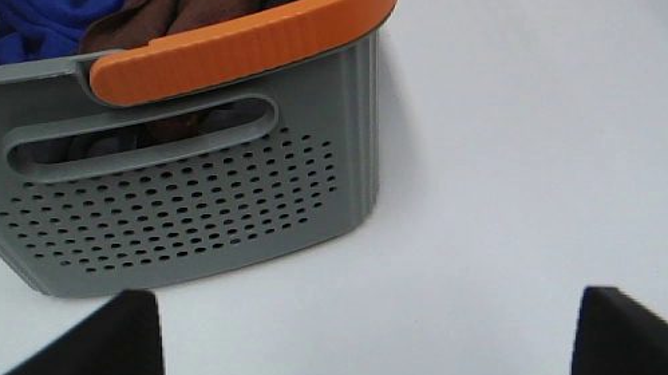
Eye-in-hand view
The blue cloth seen at column 46, row 14 — depth?
Approximately 45.0 centimetres.
how much further forward from fingertips to the grey basket seen at column 279, row 184
Approximately 23.0 centimetres.
How far should you strafe to line up with the grey basket seen at column 279, row 184?
4.5 centimetres to the left.
